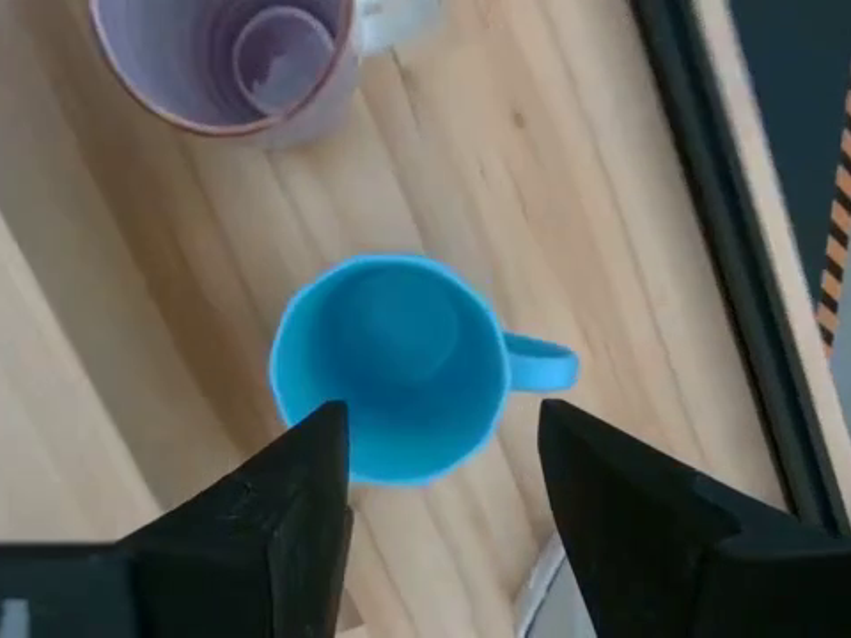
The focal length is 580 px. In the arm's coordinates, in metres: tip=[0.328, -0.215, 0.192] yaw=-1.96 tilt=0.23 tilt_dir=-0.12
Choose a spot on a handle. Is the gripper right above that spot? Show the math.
Handle: at (545, 362)
Where the gripper would land: (441, 305)
Offset right in the image ≈ 0.039 m
Offset up in the image ≈ -0.013 m
Image right, in the arm's axes = (cos(yaw), sin(yaw)) = (cos(-1.96), sin(-1.96)) = (-0.379, -0.925)
Image up, in the arm's axes = (-sin(yaw), cos(yaw)) = (0.925, -0.379)
Move = offset right × image right + offset up × image up = 0.039 × (-0.379, -0.925) + (-0.013) × (0.925, -0.379) = (-0.027, -0.031) m
Target = tip + move = (0.328, -0.215) + (-0.027, -0.031) = (0.301, -0.246) m
Length of the move = √((-0.027)² + (-0.031)²) = 0.041 m
Lined up (within 0.02 m)? 0.041 ≥ 0.02, so no
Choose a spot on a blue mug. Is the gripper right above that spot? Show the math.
Blue mug: at (394, 346)
Where the gripper would land: (441, 305)
Offset right in the image ≈ -0.024 m
Offset up in the image ≈ -0.023 m
Image right, in the arm's axes = (cos(yaw), sin(yaw)) = (cos(-1.96), sin(-1.96)) = (-0.379, -0.925)
Image up, in the arm's axes = (-sin(yaw), cos(yaw)) = (0.925, -0.379)
Move = offset right × image right + offset up × image up = -0.024 × (-0.379, -0.925) + (-0.023) × (0.925, -0.379) = (-0.012, 0.031) m
Target = tip + move = (0.328, -0.215) + (-0.012, 0.031) = (0.316, -0.184) m
Length of the move = √((-0.012)² + 0.031²) = 0.033 m
Lined up (within 0.02 m)? 0.033 ≥ 0.02, so no
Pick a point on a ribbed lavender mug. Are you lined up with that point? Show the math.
Ribbed lavender mug: at (236, 68)
Where the gripper would land: (441, 305)
Offset right in the image ≈ -0.099 m
Offset up in the image ≈ 0.114 m
Image right, in the arm's axes = (cos(yaw), sin(yaw)) = (cos(-1.96), sin(-1.96)) = (-0.379, -0.925)
Image up, in the arm's axes = (-sin(yaw), cos(yaw)) = (0.925, -0.379)
Move = offset right × image right + offset up × image up = -0.099 × (-0.379, -0.925) + 0.114 × (0.925, -0.379) = (0.143, 0.048) m
Target = tip + move = (0.328, -0.215) + (0.143, 0.048) = (0.471, -0.167) m
Length of the move = √(0.143² + 0.048²) = 0.151 m
Lined up (within 0.02 m)? 0.151 ≥ 0.02, so no
